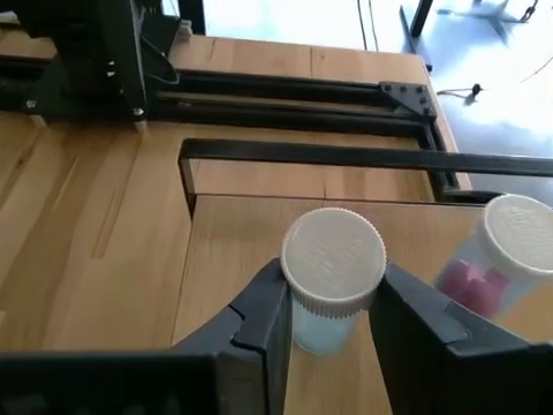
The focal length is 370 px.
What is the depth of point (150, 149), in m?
0.383
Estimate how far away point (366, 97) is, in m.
0.448
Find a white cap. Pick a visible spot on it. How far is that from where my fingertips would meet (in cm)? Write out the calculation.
Where the fingertips would meet: at (332, 271), depth ≈ 10.9 cm
White cap: at (333, 253), depth ≈ 9.1 cm
Ahead = object depth − fingertip depth = 9.1 − 10.9 = -1.8 cm
Right of the fingertips ≈ -0.1 cm
Down from the fingertips ≈ -0.7 cm
Straight-line distance = √(ahead² + right² + down²) = √((-1.8)² + (-0.1)² + (-0.7)²) = 1.9 cm
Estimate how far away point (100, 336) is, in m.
0.268
